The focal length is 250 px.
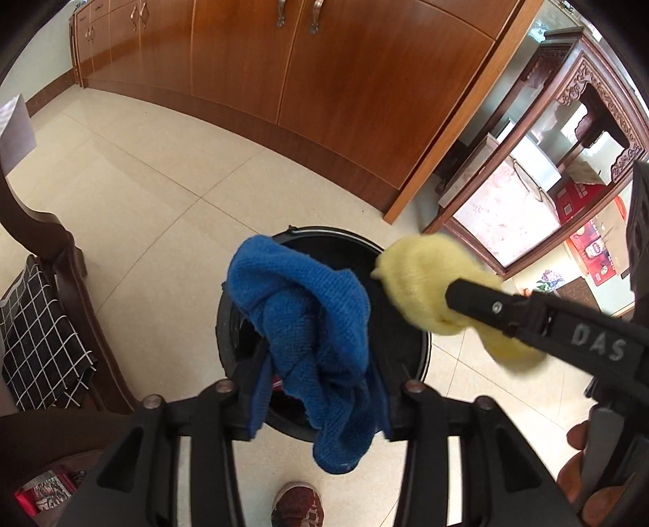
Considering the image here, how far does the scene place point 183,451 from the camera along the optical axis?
0.325m

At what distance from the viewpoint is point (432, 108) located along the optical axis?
372mm

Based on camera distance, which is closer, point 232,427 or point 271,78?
point 232,427

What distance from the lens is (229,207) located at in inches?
22.45

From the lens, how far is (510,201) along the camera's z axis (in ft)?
1.512

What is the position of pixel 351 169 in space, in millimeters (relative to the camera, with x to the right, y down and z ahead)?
(90, -284, 610)

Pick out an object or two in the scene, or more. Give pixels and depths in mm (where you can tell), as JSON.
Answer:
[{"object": "crumpled blue cloth", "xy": [312, 320]}, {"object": "shoe", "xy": [298, 507]}, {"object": "tiled floor", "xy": [162, 211], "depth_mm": 524}, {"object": "round black bin", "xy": [406, 324]}, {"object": "yellow cloth", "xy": [422, 284], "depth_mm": 134}, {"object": "wooden cabinet", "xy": [345, 81], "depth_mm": 414}]

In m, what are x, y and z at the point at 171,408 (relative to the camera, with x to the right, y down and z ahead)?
(-0.049, 0.045, 0.064)

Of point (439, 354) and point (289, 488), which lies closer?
point (289, 488)

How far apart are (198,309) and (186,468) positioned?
32.7cm

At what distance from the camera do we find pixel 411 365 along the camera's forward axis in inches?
10.66

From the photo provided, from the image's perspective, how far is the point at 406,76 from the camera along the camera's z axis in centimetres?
34.5

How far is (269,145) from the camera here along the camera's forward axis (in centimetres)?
67.6

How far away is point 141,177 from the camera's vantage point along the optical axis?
0.550 meters

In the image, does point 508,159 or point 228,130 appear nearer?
point 508,159

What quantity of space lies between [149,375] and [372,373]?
473mm

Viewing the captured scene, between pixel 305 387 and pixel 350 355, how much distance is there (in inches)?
0.93

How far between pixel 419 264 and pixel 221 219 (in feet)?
1.709
